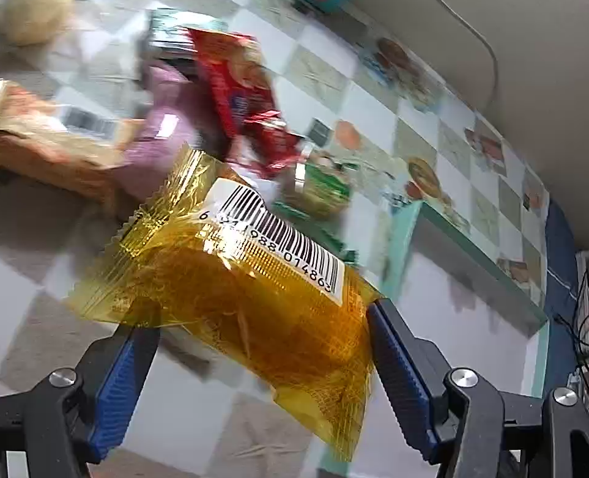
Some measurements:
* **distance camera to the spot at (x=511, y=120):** 19.4 inches
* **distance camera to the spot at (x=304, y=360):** 4.2 inches
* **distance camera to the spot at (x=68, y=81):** 8.1 inches
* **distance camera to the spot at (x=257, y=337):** 3.9 inches
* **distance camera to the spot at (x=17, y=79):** 7.3 inches
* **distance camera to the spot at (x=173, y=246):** 3.6 inches
